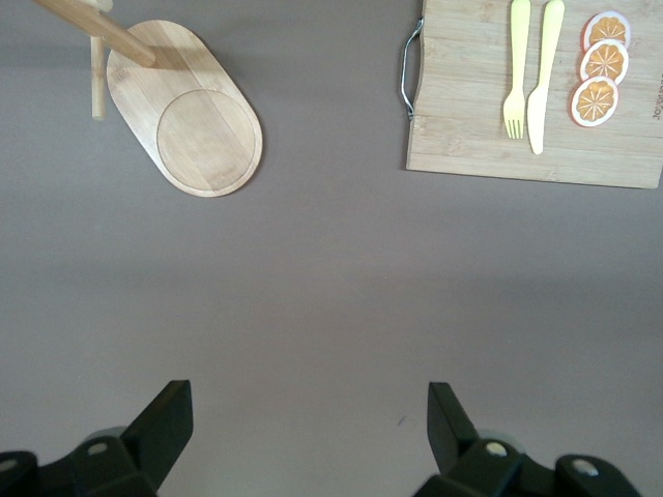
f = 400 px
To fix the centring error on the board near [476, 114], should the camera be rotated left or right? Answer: right
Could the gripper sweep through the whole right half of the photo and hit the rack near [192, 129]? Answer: no
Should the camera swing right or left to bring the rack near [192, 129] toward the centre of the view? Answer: left
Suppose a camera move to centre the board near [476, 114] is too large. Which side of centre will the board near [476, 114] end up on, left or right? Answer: left
